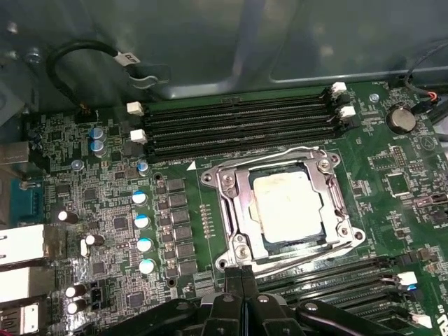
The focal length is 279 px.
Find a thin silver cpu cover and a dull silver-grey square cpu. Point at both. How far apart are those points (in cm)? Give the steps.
Thin silver cpu cover: pixel (231, 202), depth ≈ 17.9 cm
Dull silver-grey square cpu: pixel (289, 206), depth ≈ 18.0 cm
Difference across the image ≈ 3.8 cm
Depth difference = 18.0 − 17.9 = 0.1 cm
Straight-line distance = √(difference across the image² + depth difference²) = √(3.8² + 0.1²) = 3.8 cm
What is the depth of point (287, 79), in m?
0.210
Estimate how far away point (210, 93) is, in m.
0.207
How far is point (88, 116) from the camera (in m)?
0.189
